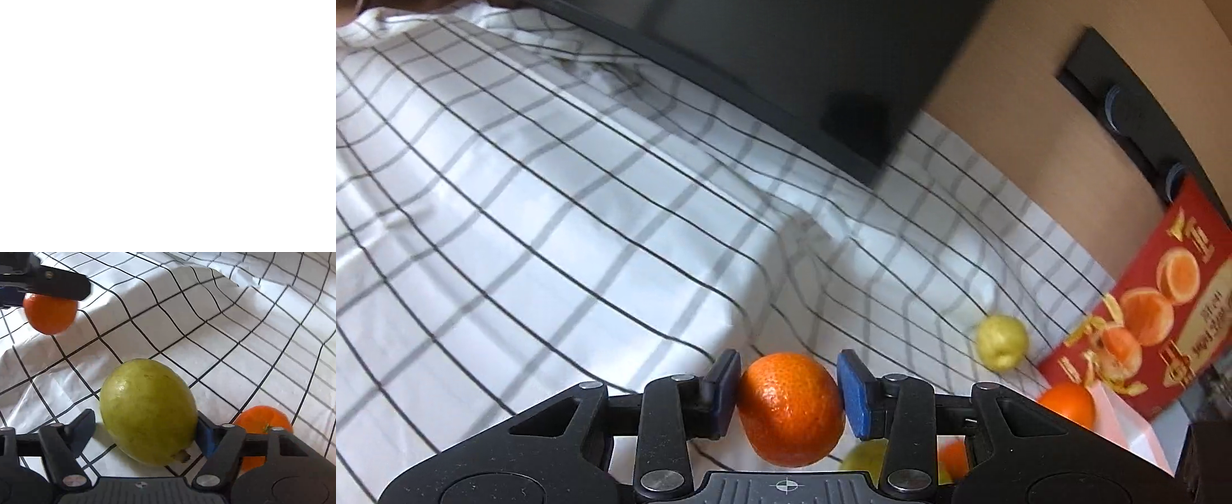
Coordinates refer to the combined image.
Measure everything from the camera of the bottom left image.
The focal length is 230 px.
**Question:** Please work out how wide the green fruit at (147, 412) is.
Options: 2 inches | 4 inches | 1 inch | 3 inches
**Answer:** 2 inches

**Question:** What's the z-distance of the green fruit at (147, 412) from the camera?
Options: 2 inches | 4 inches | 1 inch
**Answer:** 4 inches

